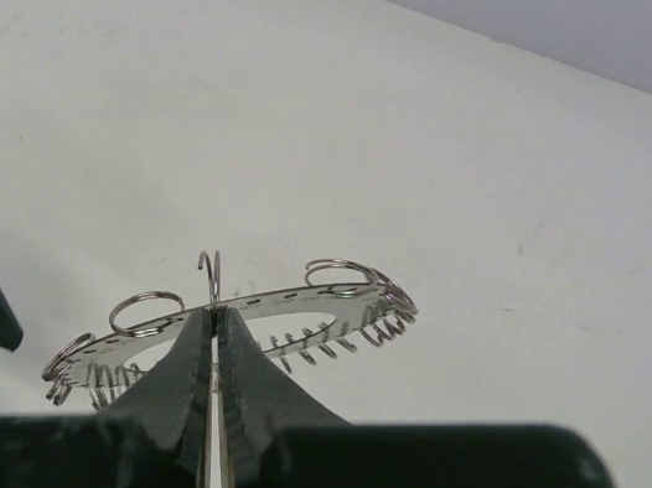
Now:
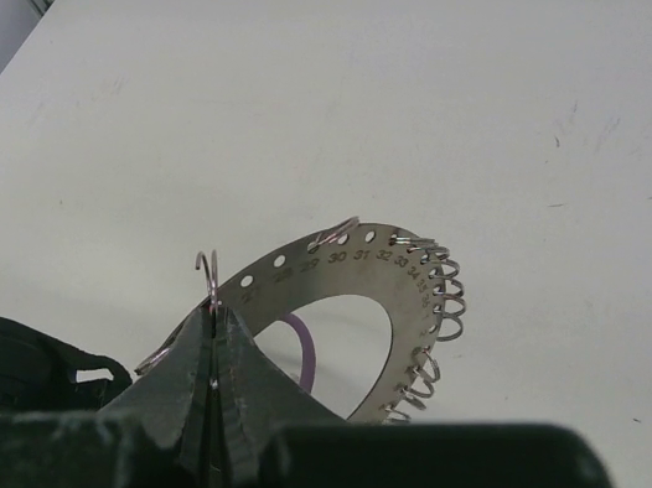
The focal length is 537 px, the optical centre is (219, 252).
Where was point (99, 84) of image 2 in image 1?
[96, 21]
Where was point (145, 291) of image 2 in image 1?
[103, 268]
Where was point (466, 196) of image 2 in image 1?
[434, 274]
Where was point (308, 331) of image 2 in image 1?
hidden
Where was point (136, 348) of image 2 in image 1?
[81, 326]
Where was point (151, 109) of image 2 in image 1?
[149, 72]
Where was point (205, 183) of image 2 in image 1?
[190, 174]
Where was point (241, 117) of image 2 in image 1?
[241, 116]
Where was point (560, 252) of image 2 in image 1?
[499, 352]
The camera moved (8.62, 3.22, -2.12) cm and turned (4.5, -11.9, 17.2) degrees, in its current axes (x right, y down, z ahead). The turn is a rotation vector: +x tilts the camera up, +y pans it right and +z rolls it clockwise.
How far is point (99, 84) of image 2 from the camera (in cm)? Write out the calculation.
In image 1: (96, 21)
Lens distortion: small
Without the rotation = (96, 21) rotated by (-4.5, 11.9, -17.2) degrees = (157, 103)
Shift in x = 157 - 99 = 58 px
Pixels from centre = 157 - 219 = -62 px
Depth = (focal length × move right - pixels from centre × move ahead) / shift = (537 × 8.62 - (-62) × (-2.12)) / 58 = (4628.94 - 131.44) / 58 = 4497.5 / 58 = 77.5 cm
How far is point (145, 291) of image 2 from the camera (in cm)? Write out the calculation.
In image 1: (103, 268)
Lens distortion: small
Without the rotation = (103, 268) rotated by (-4.5, 11.9, -17.2) degrees = (230, 326)
Shift in x = 230 - 145 = 85 px
Pixels from centre = 230 - 219 = 11 px
Depth = (focal length × move right - pixels from centre × move ahead) / shift = (537 × 8.62 - 11 × (-2.12)) / 85 = (4628.94 - (-23.32)) / 85 = 4652.26 / 85 = 54.7 cm
